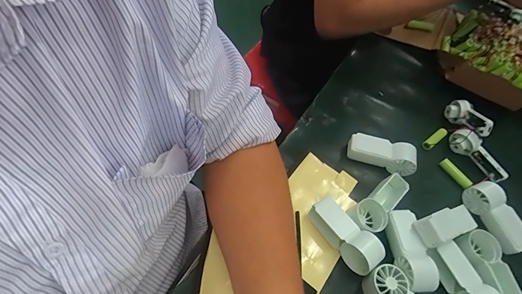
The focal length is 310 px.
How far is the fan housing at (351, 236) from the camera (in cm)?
35.8
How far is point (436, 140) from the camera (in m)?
0.480
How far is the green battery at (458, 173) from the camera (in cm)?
46.3
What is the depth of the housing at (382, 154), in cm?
44.2
